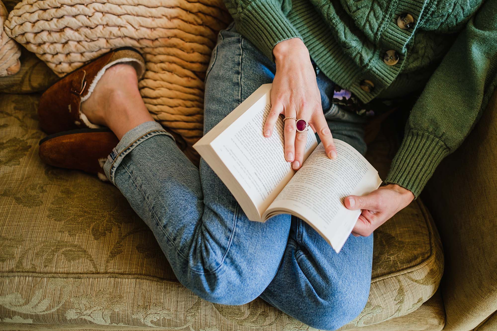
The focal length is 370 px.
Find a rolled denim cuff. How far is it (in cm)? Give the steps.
Pixel: (131, 144)
Edge pixels: (103, 169), (157, 123)
Span in the image = √((157 − 103)² + (169 − 123)²) = 71 px
True span ≈ 10.5 cm
Depth = focal length × true span / span in the image = 370 × 10.5 / 71 = 54.7 cm
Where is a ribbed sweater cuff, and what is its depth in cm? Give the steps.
Pixel: (416, 160)
Edge pixels: (400, 185), (433, 135)
Span in the image = √((433 − 400)² + (185 − 135)²) = 60 px
True span ≈ 8.8 cm
Depth = focal length × true span / span in the image = 370 × 8.8 / 60 = 54.3 cm
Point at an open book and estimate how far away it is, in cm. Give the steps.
Pixel: (276, 175)
Edge pixels: (209, 131), (360, 210)
Span in the image = √((360 − 209)² + (210 − 131)²) = 170 px
True span ≈ 20.7 cm
Depth = focal length × true span / span in the image = 370 × 20.7 / 170 = 45.1 cm
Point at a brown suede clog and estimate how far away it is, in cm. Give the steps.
Pixel: (79, 91)
Edge pixels: (39, 125), (132, 48)
Span in the image = √((132 − 39)² + (125 − 48)²) = 121 px
True span ≈ 19.8 cm
Depth = focal length × true span / span in the image = 370 × 19.8 / 121 = 60.5 cm
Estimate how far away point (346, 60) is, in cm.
59.6
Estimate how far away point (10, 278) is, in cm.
50.6
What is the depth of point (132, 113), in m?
0.58
